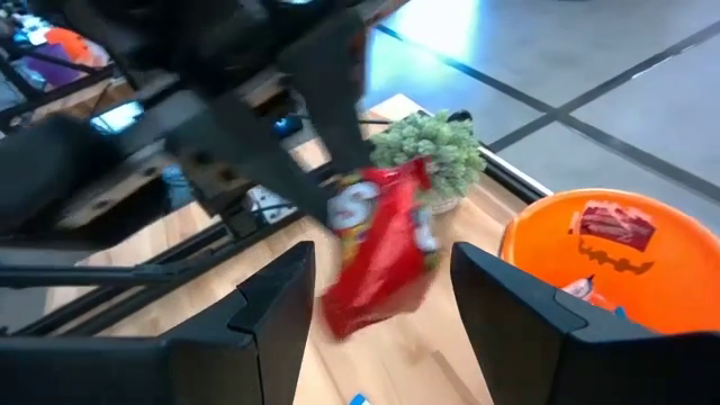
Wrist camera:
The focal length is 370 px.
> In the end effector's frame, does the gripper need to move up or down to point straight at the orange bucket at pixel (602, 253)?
Down.
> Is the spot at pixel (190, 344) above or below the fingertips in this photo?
Below.
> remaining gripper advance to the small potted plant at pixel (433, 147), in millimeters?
Approximately 356 mm.
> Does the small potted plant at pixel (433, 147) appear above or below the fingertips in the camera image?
Above.
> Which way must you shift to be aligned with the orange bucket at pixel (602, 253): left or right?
Right.
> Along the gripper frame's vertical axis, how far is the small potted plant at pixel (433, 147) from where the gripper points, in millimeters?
Down by 45 mm.
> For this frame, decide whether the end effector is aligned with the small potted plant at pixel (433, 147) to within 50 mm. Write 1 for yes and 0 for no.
0
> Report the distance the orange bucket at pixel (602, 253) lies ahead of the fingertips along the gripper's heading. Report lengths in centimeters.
Approximately 24.4 cm.
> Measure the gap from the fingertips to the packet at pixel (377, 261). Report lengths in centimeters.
Approximately 1.6 cm.
